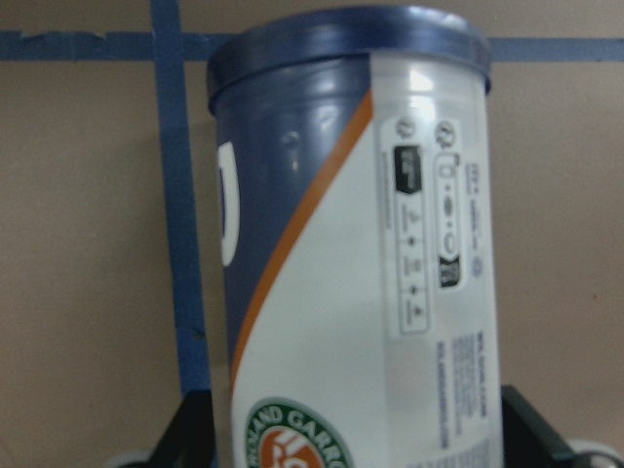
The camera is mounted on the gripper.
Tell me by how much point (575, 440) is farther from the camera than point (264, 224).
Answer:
Around 9.3 centimeters
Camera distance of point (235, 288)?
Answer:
Around 11.2 centimeters
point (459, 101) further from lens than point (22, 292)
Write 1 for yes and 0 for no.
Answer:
0
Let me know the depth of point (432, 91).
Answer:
Around 10.2 centimeters
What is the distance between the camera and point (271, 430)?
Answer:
Around 10.7 centimeters
